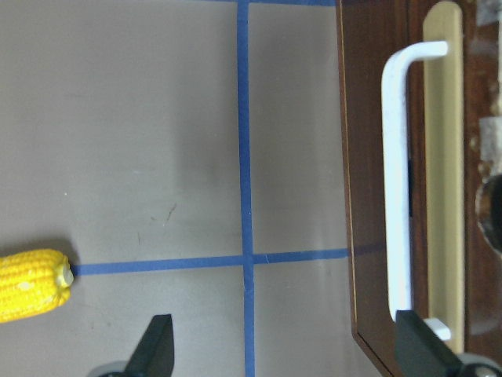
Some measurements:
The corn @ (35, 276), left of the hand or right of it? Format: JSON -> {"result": "left"}
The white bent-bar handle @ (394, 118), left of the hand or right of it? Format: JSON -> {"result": "right"}
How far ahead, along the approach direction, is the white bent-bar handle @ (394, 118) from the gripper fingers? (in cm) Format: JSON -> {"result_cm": 4.6}
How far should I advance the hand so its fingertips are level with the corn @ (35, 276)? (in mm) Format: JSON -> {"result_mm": 120}
